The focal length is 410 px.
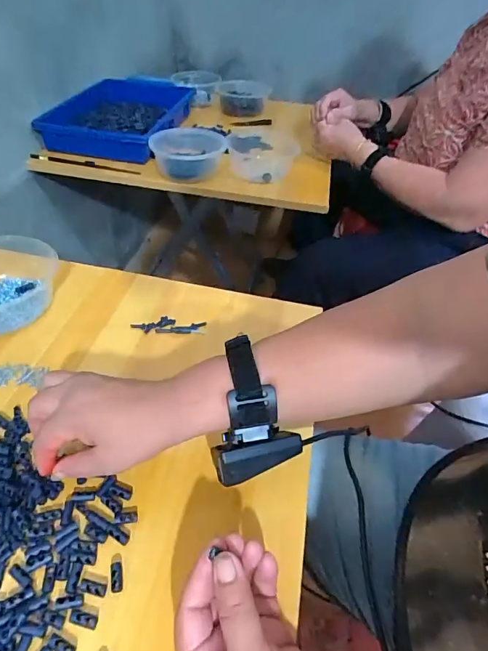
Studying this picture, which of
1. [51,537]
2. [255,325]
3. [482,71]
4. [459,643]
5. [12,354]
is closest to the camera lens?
[459,643]

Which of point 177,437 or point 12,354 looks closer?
point 177,437

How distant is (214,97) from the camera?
1.003m

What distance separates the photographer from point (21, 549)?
292 millimetres

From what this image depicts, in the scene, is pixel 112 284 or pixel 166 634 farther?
pixel 112 284

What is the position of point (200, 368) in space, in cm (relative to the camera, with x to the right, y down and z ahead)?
(-3.5, 3.4, 32.4)

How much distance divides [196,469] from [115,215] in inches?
37.63

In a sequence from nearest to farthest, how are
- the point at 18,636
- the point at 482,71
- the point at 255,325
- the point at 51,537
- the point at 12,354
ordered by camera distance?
the point at 18,636, the point at 51,537, the point at 12,354, the point at 255,325, the point at 482,71

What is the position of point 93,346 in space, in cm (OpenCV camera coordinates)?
(-16.7, 2.2, 44.3)

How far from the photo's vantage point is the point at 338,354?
0.996 ft

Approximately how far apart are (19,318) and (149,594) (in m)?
0.319

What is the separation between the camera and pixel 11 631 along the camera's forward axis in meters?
0.257

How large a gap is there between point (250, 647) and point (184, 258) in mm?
1224

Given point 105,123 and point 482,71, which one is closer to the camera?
point 482,71

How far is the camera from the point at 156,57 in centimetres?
138.6

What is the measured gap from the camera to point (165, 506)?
0.331 m

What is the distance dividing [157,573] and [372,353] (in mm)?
223

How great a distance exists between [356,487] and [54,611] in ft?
0.950

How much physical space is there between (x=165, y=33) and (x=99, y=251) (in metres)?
0.764

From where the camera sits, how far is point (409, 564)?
276 millimetres

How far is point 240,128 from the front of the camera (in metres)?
0.957

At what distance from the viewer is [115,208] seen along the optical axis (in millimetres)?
1129

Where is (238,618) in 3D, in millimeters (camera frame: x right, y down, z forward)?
(-4, 161, 227)
